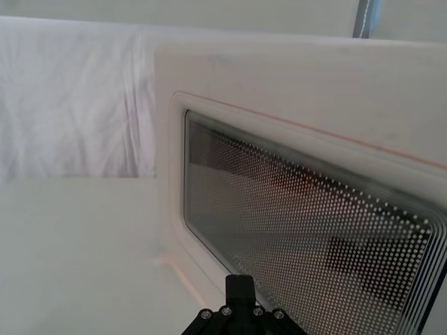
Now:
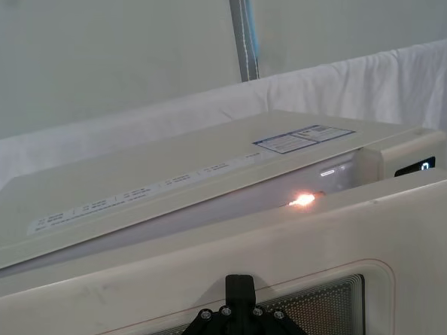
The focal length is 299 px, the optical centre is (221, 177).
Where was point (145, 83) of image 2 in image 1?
[268, 26]
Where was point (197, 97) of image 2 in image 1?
[317, 37]
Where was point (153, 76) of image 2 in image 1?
[277, 22]
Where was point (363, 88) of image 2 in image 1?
out of view
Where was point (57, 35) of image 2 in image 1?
out of view
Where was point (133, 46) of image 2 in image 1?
out of view
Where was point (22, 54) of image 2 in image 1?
out of view
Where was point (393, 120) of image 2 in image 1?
out of view
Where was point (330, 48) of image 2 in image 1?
out of view
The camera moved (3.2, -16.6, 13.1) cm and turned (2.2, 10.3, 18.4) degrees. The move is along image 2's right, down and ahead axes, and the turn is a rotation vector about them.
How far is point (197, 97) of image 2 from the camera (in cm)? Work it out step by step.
Match in image 1: (317, 37)
Lens distortion: small
Without the rotation = (317, 37) rotated by (-2.2, -10.3, -18.4) degrees = (216, 40)
Disparity in y = 40 − 97 = -57 px
Pixels from centre = 40 − 177 = -137 px
Depth = (focal length × move down − pixels from centre × move ahead) ÷ disparity = (299 × (-16.6) − (-137) × 13.1) ÷ (-57) = (-4963.4 − (-1794.7)) ÷ (-57) = -3168.7 ÷ (-57) = 55.6 cm
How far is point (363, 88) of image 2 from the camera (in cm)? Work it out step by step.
Match in image 1: out of view, so can't triangulate
Depth ≈ 67.7 cm
